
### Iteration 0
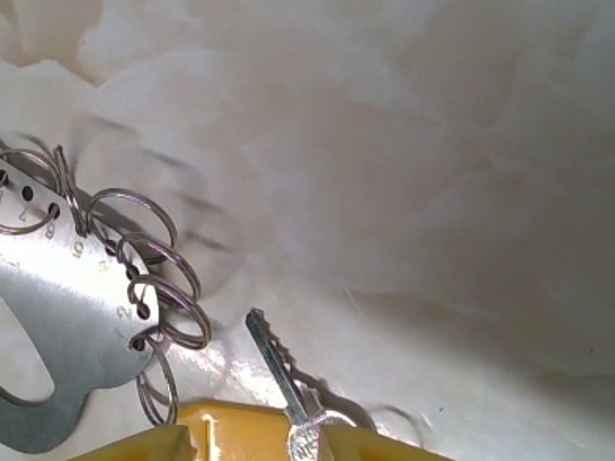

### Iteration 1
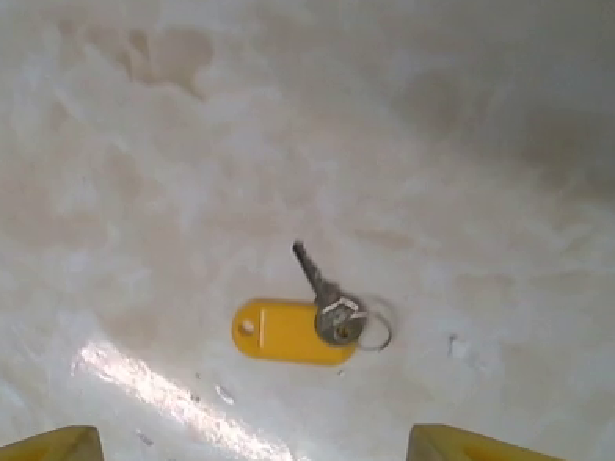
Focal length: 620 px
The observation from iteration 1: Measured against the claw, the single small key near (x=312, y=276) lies right.
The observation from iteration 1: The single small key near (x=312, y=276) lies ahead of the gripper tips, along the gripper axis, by 13.3 cm.
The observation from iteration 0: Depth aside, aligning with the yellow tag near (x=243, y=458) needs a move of 0.2 cm left and 4.1 cm down.
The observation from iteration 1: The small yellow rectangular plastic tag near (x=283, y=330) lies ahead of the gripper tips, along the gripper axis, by 12.6 cm.
